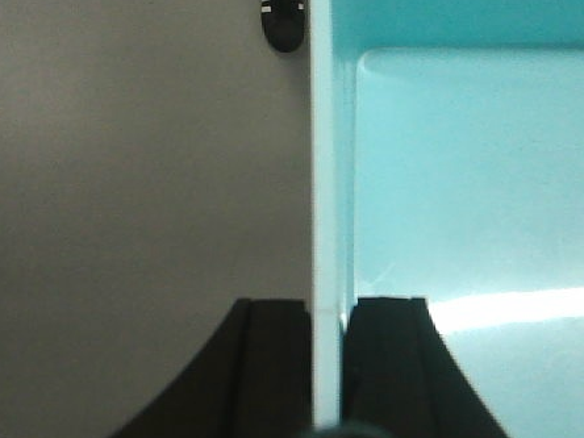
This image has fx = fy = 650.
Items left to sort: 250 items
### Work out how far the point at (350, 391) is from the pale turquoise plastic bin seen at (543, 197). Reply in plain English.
In the real scene, the point at (350, 391) and the pale turquoise plastic bin seen at (543, 197) are separated by 0.144 m, point to point.

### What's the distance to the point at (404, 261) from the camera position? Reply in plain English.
Looking through the camera, the point at (404, 261) is about 0.209 m away.

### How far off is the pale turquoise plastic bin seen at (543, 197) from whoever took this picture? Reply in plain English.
From the viewpoint of this photo, the pale turquoise plastic bin seen at (543, 197) is 0.210 m away.

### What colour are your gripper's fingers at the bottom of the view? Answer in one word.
Black

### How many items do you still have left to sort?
250 items

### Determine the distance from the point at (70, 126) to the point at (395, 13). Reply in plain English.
From the point at (70, 126) to the point at (395, 13) it is 1.258 m.

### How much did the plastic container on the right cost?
I can't tell from the photo

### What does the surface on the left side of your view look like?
A plain, dull grey-brown surface

